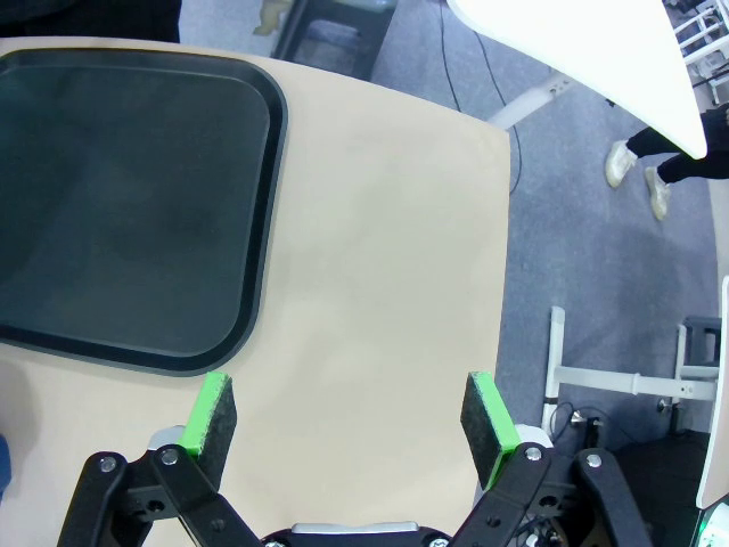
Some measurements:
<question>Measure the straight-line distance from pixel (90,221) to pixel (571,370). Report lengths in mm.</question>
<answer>1361</answer>
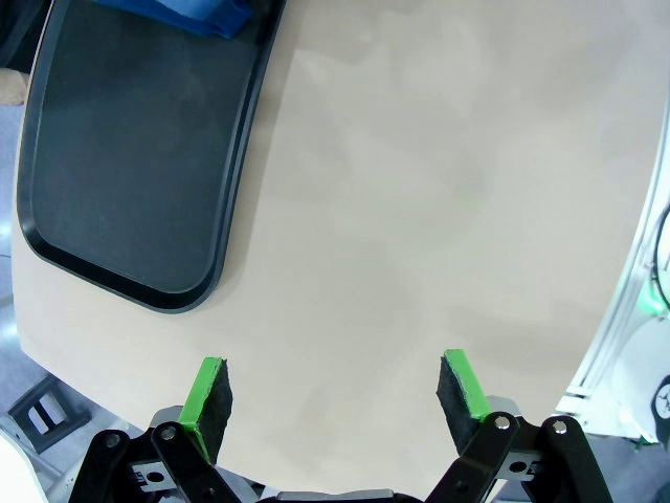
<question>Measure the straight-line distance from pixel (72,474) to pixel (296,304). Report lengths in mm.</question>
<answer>935</answer>
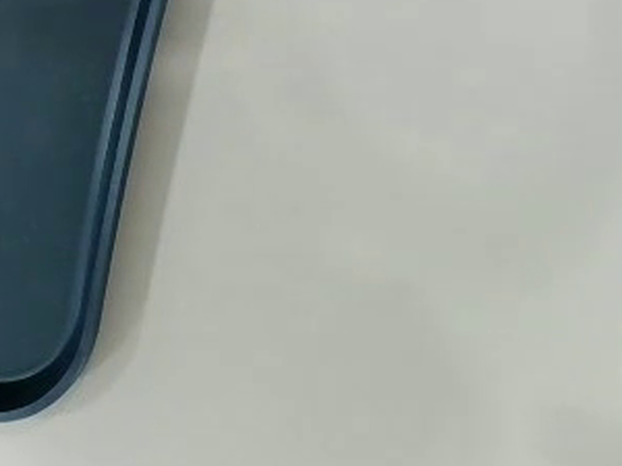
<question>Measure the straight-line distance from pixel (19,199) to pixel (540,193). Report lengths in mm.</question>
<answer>198</answer>
